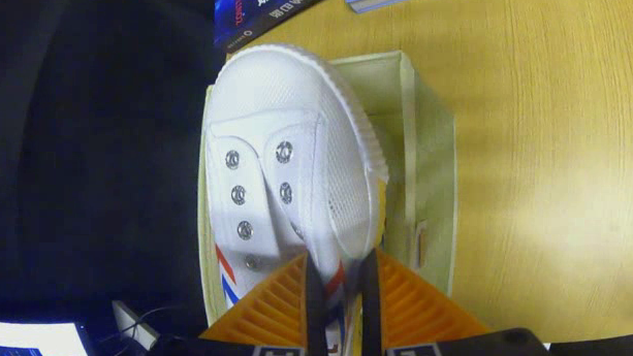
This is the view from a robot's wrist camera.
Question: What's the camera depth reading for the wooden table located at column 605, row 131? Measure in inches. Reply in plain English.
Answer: The wooden table located at column 605, row 131 sits about 9.9 in away.

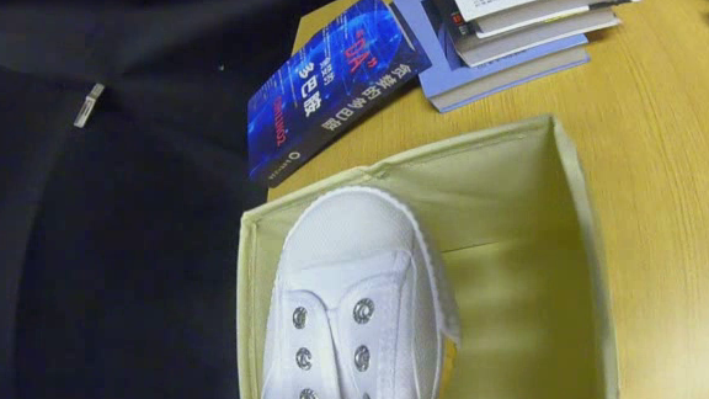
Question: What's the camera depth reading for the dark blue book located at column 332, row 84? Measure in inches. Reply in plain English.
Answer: The dark blue book located at column 332, row 84 sits about 17.4 in away.

